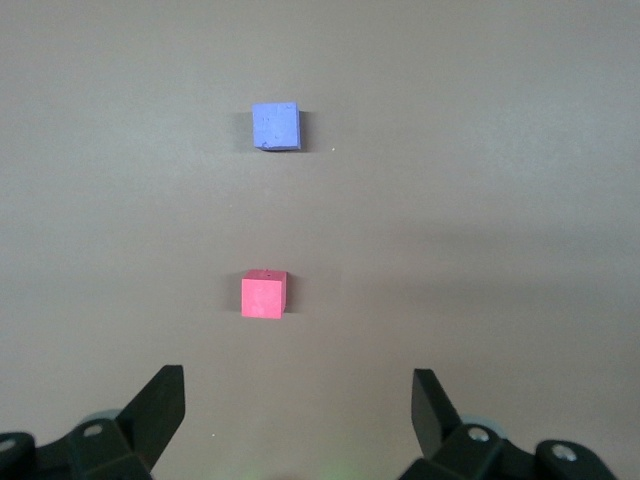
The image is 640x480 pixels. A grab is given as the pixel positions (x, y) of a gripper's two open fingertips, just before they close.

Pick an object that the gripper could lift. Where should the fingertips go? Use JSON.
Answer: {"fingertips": [[239, 291], [290, 293]]}

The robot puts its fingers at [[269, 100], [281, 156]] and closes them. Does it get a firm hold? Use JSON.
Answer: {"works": true}

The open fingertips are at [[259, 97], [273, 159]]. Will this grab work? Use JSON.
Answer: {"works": true}

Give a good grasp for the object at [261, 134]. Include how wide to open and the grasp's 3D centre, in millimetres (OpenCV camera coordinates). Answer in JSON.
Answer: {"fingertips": [[250, 129], [306, 127]], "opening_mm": 83, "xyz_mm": [-65, -169, 565]}

